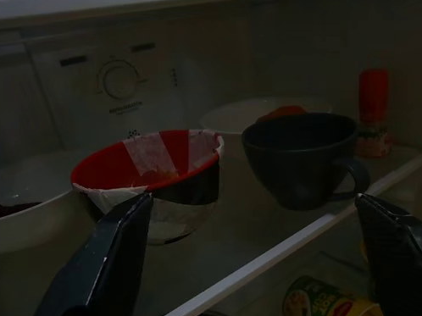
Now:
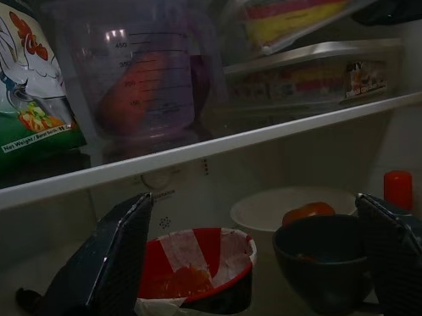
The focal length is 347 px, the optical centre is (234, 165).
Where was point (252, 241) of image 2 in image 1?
[219, 137]
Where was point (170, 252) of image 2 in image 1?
[136, 156]
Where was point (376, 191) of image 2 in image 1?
[351, 94]
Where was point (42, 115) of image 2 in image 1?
out of view
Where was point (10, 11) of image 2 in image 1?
out of view
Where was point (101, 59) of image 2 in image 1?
out of view
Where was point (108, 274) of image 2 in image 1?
on the gripper
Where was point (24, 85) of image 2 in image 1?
out of view
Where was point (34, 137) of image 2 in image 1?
out of view
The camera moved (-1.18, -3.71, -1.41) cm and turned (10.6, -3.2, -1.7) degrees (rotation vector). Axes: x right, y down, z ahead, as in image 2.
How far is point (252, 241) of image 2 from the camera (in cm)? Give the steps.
Match in image 1: (219, 137)
Lens distortion: small
Without the rotation = (219, 137) rotated by (-10.6, 3.2, 1.7) degrees = (238, 201)
Shift in y = 201 − 241 = -40 px
Pixels from centre = 201 − 165 = 36 px
Depth = (focal length × move down − pixels from centre × move ahead) ÷ shift = (347 × (-3.71) − 36 × (-1.41)) ÷ (-40) = (-1287.37 − (-50.76)) ÷ (-40) = -1236.61 ÷ (-40) = 30.9 cm
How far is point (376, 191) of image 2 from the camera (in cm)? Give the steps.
Match in image 1: (351, 94)
Lens distortion: small
Without the rotation = (351, 94) rotated by (-10.6, 3.2, 1.7) degrees = (372, 162)
Shift in y = 162 − 191 = -29 px
Pixels from centre = 162 − 165 = -3 px
Depth = (focal length × move down − pixels from centre × move ahead) ÷ shift = (347 × (-3.71) − (-3) × (-1.41)) ÷ (-29) = (-1287.37 − 4.23) ÷ (-29) = -1291.6 ÷ (-29) = 44.5 cm
